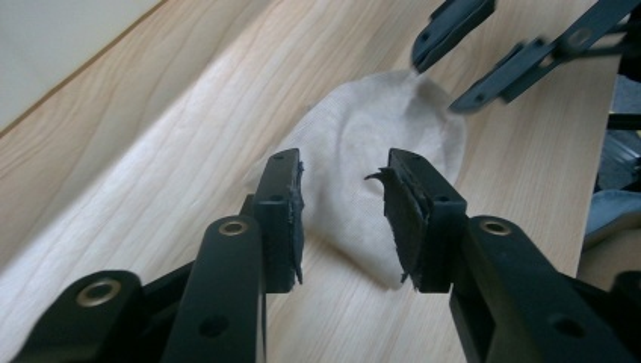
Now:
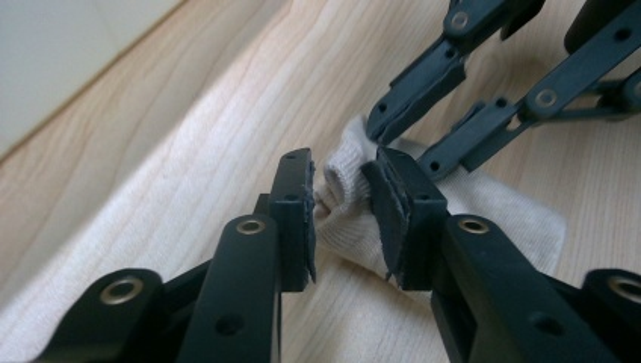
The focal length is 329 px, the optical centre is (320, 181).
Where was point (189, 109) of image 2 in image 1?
[203, 71]
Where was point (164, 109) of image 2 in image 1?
[180, 69]
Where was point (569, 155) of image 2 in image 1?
[516, 136]
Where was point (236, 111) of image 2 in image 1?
[243, 76]
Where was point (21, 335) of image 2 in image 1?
[66, 244]
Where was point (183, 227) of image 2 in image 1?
[198, 169]
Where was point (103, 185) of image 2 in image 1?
[129, 129]
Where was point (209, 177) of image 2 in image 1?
[219, 130]
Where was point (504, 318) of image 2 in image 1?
on the gripper
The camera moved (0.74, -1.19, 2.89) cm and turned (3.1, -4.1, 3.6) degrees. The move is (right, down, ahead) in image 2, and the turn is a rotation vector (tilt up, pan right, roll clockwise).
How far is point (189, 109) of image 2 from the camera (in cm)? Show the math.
Match in image 1: (203, 71)
Lens distortion: small
With the camera's turn undone = (203, 71) rotated by (-3.1, 4.1, -3.6) degrees = (225, 99)
Parallax in x = 225 - 189 = 36 px
Pixels from centre = 225 - 320 = -95 px
Depth = (focal length × move right - pixels from centre × move ahead) / parallax = (329 × 0.74 - (-95) × 2.89) / 36 = (243.46 - (-274.55)) / 36 = 518.01 / 36 = 14.4 cm
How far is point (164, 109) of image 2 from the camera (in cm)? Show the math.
Match in image 1: (180, 69)
Lens distortion: small
With the camera's turn undone = (180, 69) rotated by (-3.1, 4.1, -3.6) degrees = (203, 99)
Parallax in x = 203 - 164 = 39 px
Pixels from centre = 203 - 320 = -117 px
Depth = (focal length × move right - pixels from centre × move ahead) / parallax = (329 × 0.74 - (-117) × 2.89) / 39 = (243.46 - (-338.13)) / 39 = 581.59 / 39 = 14.9 cm
